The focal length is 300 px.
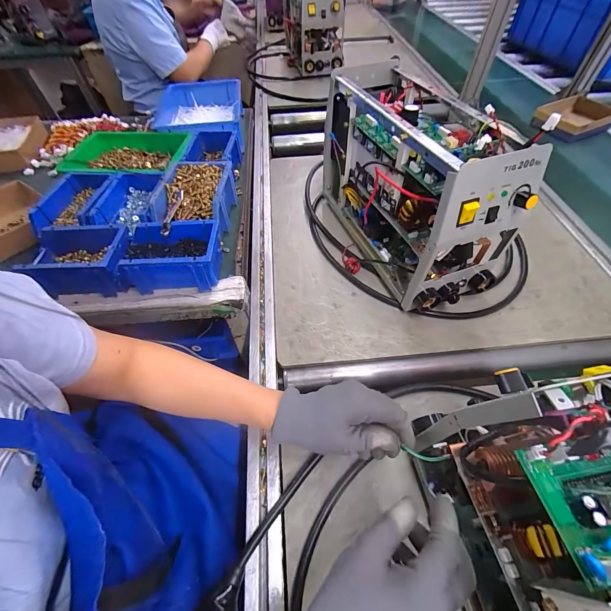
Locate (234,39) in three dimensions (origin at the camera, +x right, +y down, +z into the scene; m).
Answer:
(-0.316, -1.184, 1.346)

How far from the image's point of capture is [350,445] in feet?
0.951

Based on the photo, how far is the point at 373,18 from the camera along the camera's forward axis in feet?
6.318

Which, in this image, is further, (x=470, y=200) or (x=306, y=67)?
(x=306, y=67)

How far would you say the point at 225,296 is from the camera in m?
0.496

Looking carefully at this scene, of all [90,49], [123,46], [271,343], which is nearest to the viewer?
[271,343]

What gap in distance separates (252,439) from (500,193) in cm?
43.4

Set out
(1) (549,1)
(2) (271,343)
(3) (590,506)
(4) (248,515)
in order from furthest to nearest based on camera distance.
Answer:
(1) (549,1) → (2) (271,343) → (4) (248,515) → (3) (590,506)

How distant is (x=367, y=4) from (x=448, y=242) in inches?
91.90

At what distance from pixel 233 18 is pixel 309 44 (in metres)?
0.454

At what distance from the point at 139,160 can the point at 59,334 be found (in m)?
0.618

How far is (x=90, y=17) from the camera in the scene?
1453 mm

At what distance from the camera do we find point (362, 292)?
53.2 centimetres

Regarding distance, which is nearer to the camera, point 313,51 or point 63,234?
point 63,234

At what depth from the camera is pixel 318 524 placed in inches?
13.13

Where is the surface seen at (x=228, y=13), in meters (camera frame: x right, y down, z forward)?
(-0.319, -1.214, 1.254)

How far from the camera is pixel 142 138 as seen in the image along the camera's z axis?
0.729 meters

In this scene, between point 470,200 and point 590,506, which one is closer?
point 590,506

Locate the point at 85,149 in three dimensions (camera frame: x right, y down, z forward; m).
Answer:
(-0.526, -0.374, 0.723)

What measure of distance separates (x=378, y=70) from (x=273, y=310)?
1.480 ft

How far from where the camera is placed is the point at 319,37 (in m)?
1.101

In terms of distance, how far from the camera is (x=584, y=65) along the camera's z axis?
0.900m

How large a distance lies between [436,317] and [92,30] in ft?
7.005
